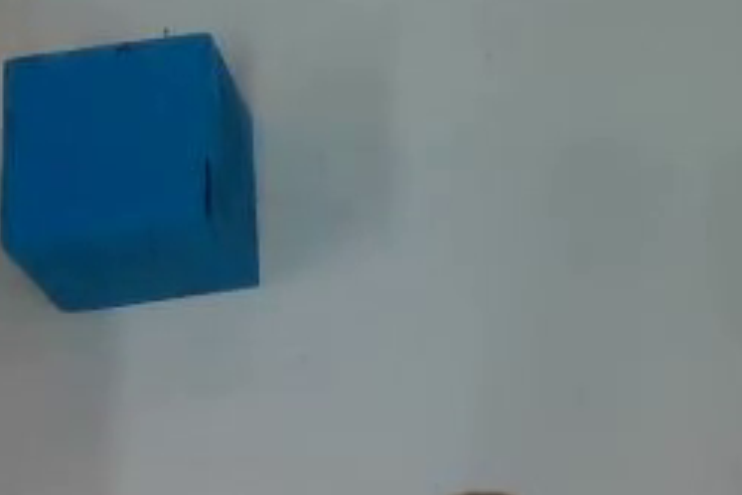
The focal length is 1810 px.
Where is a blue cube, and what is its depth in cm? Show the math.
Pixel: (129, 207)
Opposite edges: (108, 45), (140, 299)
Size in pixels = √((140 − 108)² + (299 − 45)²) = 256 px
Real size ≈ 6.5 cm
Depth = focal length × real size ÷ size in pixels = 1810 × 6.5 ÷ 256 = 46.0 cm
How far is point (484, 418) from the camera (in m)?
0.45
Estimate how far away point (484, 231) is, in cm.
47.5
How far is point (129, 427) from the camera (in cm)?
45.6
